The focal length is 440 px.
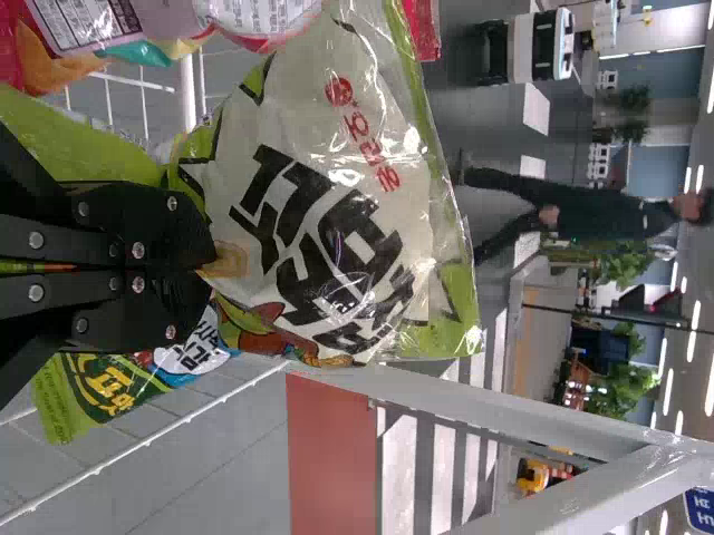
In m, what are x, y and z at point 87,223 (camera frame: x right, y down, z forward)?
(-0.068, -0.010, 0.108)

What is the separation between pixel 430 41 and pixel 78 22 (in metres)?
0.178

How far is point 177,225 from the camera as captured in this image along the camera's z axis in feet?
0.458

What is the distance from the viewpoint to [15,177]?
92mm

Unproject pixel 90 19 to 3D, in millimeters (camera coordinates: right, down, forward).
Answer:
(-124, -113, 200)

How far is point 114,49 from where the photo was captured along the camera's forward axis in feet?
0.693

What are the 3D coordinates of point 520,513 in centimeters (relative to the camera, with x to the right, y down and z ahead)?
(5.5, 8.6, 15.1)

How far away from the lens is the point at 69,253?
102mm

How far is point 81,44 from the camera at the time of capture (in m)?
0.205

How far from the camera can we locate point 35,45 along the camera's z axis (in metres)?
0.204

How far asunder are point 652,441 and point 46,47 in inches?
13.17

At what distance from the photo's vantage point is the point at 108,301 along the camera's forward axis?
0.379ft

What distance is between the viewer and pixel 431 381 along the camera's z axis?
0.260 meters

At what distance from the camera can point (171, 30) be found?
20.5 centimetres
